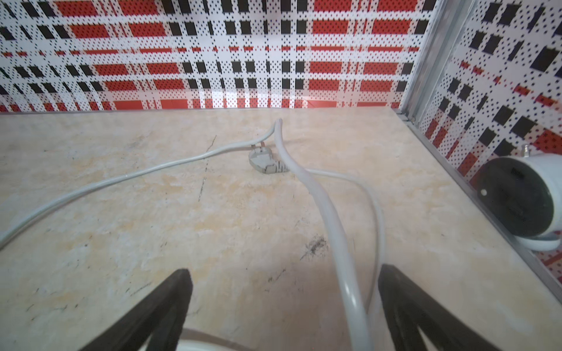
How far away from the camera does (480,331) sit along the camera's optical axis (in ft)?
0.499

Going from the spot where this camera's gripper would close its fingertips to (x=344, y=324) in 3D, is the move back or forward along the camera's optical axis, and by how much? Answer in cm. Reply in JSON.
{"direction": "forward", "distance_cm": 6.4}

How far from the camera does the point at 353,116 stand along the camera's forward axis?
405 mm

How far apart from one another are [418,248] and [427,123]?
339 mm

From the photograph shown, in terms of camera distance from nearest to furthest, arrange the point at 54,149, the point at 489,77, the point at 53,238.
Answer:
the point at 53,238 → the point at 489,77 → the point at 54,149

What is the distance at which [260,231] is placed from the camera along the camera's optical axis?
0.722 ft

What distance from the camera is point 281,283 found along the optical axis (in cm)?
18.2

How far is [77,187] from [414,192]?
0.458 meters

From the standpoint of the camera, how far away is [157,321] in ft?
0.241

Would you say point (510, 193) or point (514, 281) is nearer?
point (514, 281)

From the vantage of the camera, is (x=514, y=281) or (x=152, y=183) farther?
(x=152, y=183)

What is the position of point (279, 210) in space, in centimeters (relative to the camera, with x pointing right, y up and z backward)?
(-0.4, -4.3, -24.1)

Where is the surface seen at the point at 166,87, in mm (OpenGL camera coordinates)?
(-280, 191, -471)

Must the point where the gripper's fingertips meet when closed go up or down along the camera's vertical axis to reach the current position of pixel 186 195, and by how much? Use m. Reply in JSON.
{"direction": "up", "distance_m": 0.022}

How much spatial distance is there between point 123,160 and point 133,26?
0.883 feet

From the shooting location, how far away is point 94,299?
17.5 cm

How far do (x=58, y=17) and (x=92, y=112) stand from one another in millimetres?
165

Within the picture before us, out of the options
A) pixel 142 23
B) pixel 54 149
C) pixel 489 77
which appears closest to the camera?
pixel 489 77

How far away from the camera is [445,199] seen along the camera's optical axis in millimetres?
248

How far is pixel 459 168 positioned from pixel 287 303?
381 mm

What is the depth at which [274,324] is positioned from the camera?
0.524 ft

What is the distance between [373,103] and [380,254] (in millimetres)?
366

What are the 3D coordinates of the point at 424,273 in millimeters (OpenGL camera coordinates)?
(133, -89, -185)

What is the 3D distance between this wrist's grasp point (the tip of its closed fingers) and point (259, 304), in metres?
0.095

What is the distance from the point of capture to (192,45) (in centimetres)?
41.5

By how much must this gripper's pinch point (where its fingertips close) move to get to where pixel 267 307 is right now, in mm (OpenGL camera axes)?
(-14, -57, -73)

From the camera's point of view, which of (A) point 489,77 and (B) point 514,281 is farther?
(A) point 489,77
